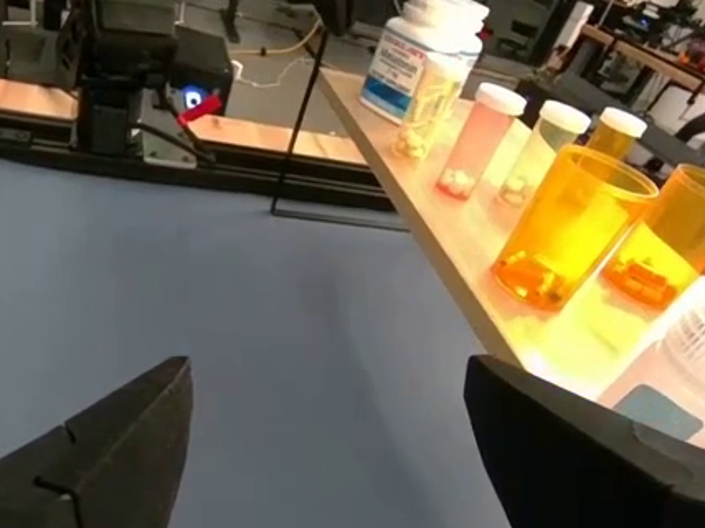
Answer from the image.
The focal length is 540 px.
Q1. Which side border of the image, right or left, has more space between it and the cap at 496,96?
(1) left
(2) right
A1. 1

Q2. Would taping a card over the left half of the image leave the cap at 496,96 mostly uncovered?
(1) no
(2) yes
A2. 2

